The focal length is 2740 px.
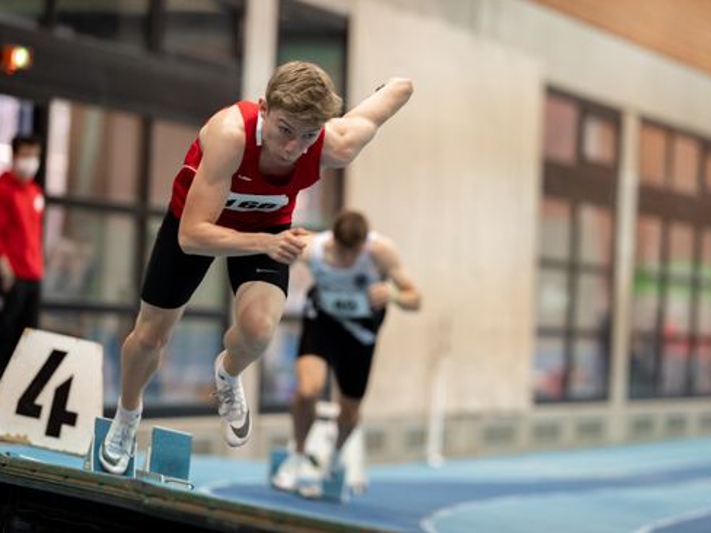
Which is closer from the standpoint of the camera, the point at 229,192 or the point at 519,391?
the point at 229,192

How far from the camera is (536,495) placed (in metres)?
23.2

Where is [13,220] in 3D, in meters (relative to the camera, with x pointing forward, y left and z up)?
(17.83, 2.22, 0.30)

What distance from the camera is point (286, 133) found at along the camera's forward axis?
9266 mm

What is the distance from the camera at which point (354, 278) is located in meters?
17.9

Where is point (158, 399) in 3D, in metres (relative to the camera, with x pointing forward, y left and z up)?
(22.06, 1.59, -1.07)

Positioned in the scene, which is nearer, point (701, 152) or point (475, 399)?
point (475, 399)

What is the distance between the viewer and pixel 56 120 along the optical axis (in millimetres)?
20195

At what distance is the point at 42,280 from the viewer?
792 inches

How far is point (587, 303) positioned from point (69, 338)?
22440 millimetres

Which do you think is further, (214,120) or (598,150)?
(598,150)

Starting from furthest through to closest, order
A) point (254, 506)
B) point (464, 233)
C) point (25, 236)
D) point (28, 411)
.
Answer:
point (464, 233), point (25, 236), point (28, 411), point (254, 506)

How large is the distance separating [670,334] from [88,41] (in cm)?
1902

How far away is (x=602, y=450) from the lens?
34105 millimetres

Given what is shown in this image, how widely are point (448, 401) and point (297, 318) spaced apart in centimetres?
410

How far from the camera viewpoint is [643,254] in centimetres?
3677

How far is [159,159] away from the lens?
22128 millimetres

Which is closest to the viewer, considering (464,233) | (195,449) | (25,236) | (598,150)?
(25,236)

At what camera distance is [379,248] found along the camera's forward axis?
1792 centimetres

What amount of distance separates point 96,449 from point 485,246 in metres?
18.8

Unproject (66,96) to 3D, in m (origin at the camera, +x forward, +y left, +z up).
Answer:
(20.27, 2.14, 1.25)

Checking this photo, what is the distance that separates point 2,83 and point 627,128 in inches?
677

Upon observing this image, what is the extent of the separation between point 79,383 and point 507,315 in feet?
61.7
